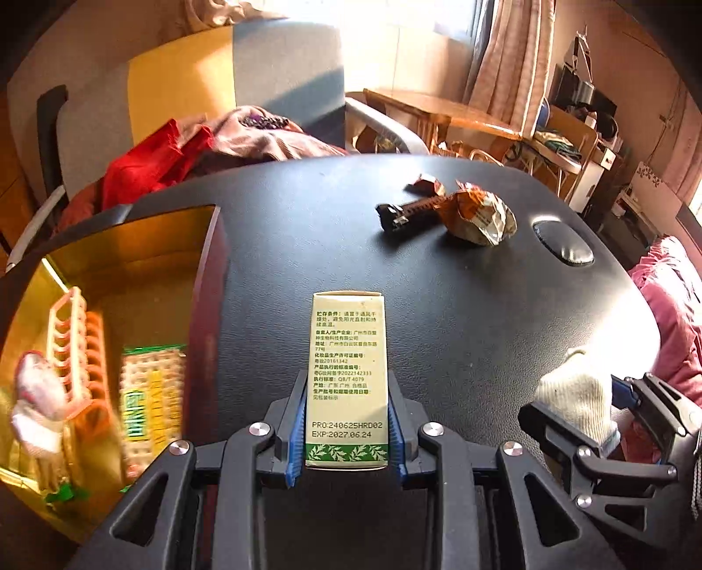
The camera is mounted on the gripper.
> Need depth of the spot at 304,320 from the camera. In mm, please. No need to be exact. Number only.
213
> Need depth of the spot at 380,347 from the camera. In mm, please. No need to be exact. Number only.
103
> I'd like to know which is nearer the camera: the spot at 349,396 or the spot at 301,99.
spot at 349,396
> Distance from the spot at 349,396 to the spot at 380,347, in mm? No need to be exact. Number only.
22
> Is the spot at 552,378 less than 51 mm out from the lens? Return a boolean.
False
